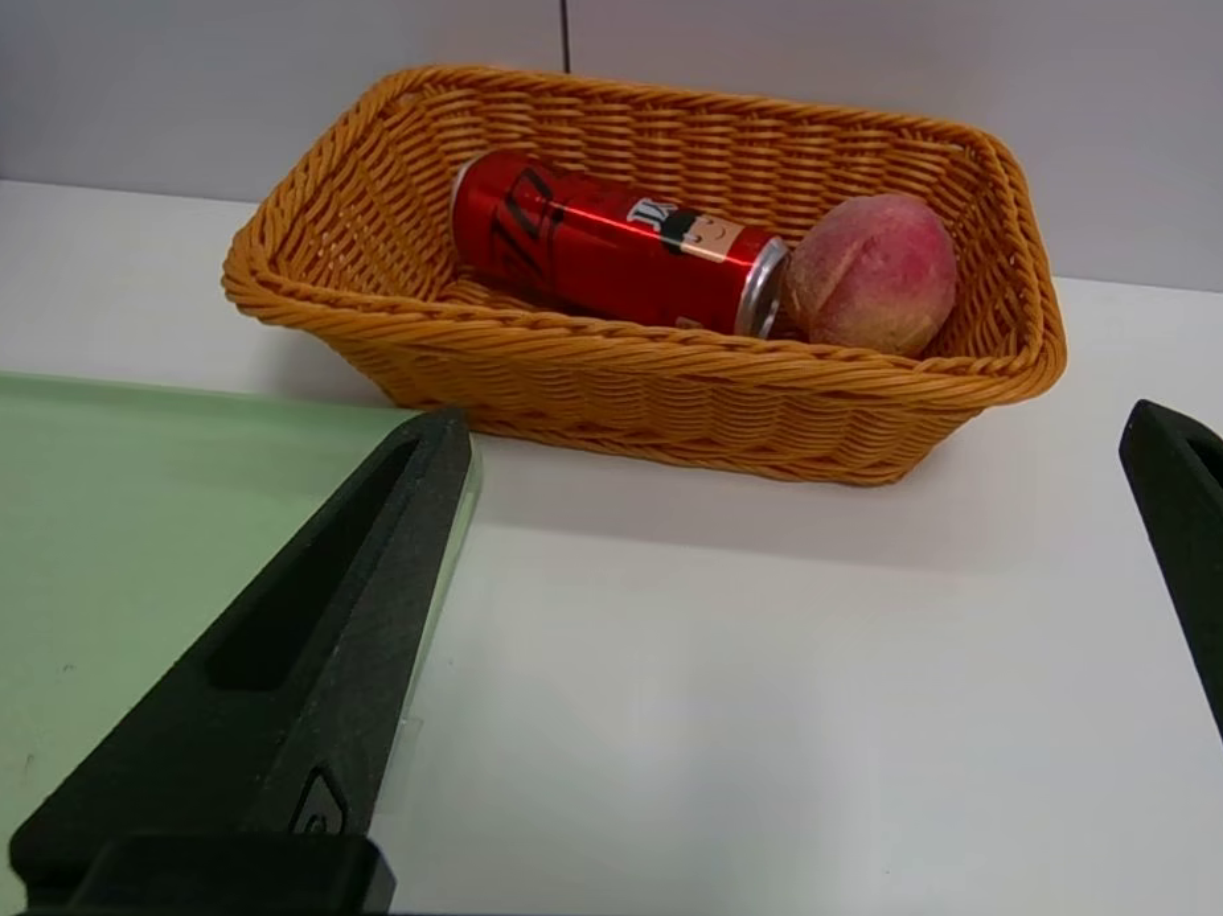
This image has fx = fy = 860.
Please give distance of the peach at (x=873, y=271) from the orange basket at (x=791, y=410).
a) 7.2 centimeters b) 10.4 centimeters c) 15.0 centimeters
a

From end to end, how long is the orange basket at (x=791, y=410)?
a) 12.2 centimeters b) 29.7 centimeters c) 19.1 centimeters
b

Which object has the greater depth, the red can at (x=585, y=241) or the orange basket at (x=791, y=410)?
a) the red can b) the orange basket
a

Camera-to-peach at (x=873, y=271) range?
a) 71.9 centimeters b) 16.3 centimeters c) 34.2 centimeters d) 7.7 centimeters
c

